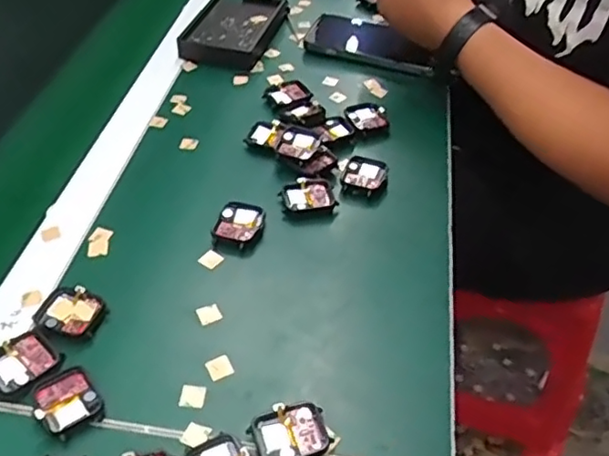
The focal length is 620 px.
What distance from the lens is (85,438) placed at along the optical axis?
1.244 feet

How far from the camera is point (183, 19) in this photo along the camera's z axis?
748 mm

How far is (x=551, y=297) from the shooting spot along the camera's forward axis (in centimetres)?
83.1

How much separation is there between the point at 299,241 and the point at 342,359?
11.9 centimetres

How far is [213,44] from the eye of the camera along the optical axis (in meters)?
0.698

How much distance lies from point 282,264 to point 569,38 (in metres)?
0.341

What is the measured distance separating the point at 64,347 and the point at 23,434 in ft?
0.215

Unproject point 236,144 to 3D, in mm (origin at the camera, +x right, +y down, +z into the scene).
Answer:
(-65, -80, 589)

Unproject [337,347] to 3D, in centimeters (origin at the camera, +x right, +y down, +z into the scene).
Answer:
(2.4, 8.5, 43.6)

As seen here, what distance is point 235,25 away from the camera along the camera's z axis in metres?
0.722

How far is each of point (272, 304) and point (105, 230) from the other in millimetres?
159

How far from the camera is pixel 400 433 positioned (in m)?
0.391

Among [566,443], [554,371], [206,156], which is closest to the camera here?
[206,156]

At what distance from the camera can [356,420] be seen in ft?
1.293

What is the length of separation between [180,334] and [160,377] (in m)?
0.037

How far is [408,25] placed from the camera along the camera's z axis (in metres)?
0.657

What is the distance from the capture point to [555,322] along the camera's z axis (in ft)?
3.062

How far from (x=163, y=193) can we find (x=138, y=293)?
11.1 cm

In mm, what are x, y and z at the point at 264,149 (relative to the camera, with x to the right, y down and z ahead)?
(-37, -73, 573)

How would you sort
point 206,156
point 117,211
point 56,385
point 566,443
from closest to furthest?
point 56,385 → point 117,211 → point 206,156 → point 566,443

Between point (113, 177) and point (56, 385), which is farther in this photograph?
point (113, 177)

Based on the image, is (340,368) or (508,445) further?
(508,445)

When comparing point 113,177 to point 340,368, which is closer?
point 340,368
